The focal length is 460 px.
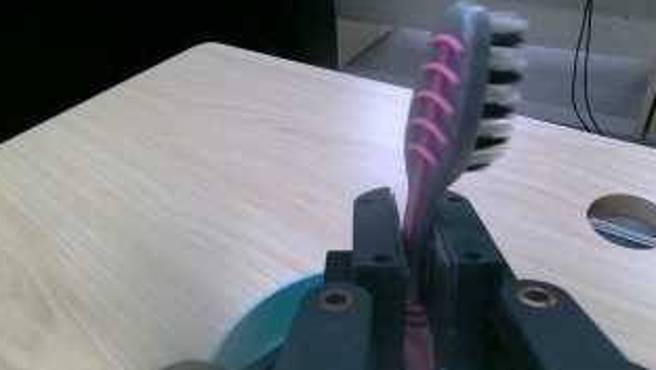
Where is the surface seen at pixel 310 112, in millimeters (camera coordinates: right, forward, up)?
(-16, 450, 70)

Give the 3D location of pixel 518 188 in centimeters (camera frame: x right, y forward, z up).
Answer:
(13.5, 31.3, -0.2)

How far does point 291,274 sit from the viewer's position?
292 mm

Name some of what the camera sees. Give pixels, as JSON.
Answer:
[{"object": "cup", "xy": [247, 352]}]

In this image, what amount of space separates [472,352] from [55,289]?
0.33 metres

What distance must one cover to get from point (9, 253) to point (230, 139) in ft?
0.63

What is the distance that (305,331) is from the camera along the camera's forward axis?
0.208ft

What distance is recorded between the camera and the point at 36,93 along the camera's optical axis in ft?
3.30

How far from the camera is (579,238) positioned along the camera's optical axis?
268 millimetres

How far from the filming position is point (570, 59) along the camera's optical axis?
157.4 cm

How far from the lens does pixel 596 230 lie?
0.28 m

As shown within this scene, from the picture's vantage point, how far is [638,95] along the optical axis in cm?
142.6

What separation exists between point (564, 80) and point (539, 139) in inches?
55.62

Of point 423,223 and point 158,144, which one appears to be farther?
point 158,144

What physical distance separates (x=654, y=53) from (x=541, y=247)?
1243mm

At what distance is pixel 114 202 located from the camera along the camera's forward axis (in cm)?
39.0

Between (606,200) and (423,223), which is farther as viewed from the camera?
(606,200)

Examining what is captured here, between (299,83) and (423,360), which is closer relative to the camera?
(423,360)
